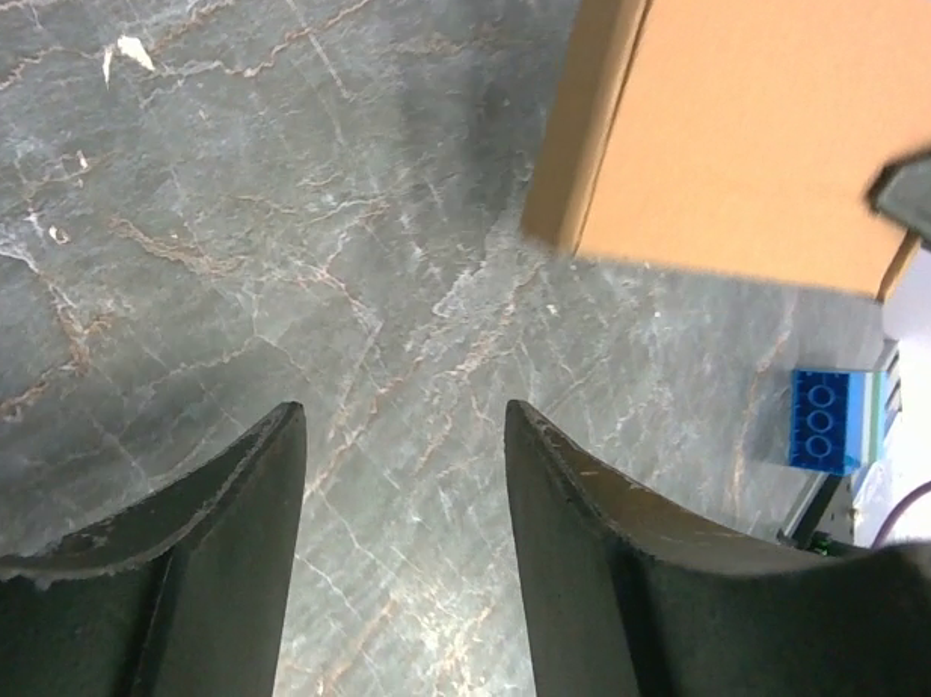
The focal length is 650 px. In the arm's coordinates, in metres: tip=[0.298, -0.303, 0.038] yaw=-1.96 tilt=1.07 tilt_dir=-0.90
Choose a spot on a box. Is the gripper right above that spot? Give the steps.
Box: pixel (759, 82)
Spot straight below the gripper: (325, 406)
Error right in the picture ≈ 0.082 m
Error up in the picture ≈ 0.083 m
Picture right, in the arm's axes = (cos(yaw), sin(yaw)) = (cos(-1.96), sin(-1.96)) = (-0.379, -0.925)
Picture up, in the arm's axes = (-sin(yaw), cos(yaw)) = (0.925, -0.379)
Move = error right × picture right + error up × picture up = 0.082 × (-0.379, -0.925) + 0.083 × (0.925, -0.379) = (0.046, -0.107) m
New position = tip + move = (0.298, -0.303) + (0.046, -0.107) = (0.344, -0.410) m
Length of the move = √(0.046² + (-0.107)²) = 0.116 m
Lined up (within 0.02 m)? 0.116 ≥ 0.02, so no
